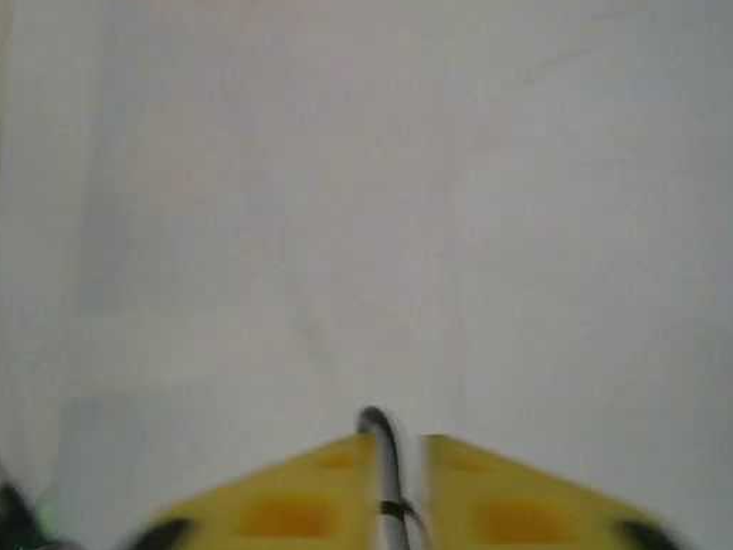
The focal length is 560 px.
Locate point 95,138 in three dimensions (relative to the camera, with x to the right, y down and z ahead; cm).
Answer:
(-19.3, -9.8, 40.3)

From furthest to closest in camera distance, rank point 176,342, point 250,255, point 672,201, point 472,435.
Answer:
point 176,342
point 250,255
point 472,435
point 672,201

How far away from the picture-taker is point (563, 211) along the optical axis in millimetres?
168

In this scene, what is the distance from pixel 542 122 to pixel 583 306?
59 millimetres

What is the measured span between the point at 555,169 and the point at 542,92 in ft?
0.083

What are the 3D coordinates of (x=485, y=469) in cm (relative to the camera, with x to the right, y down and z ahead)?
(1.7, 2.7, 7.7)

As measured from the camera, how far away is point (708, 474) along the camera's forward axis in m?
0.142

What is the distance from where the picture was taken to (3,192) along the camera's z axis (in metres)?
0.549

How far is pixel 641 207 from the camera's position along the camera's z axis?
5.99 inches

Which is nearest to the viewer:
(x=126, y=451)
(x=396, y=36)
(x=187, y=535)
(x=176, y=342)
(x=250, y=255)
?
(x=187, y=535)

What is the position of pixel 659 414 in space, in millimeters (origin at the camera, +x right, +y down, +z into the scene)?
(81, 39, 150)

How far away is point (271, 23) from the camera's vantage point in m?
0.266

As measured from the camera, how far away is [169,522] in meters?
0.066

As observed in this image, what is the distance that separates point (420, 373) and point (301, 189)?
0.100m

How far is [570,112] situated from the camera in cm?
16.6

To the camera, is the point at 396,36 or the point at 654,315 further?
the point at 396,36

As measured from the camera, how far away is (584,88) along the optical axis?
163 mm

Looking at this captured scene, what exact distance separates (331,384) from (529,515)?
173mm

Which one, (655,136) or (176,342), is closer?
(655,136)

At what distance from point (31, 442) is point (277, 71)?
0.410 m

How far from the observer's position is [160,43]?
13.36 inches

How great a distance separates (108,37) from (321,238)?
0.264m

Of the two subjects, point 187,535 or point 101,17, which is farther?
point 101,17
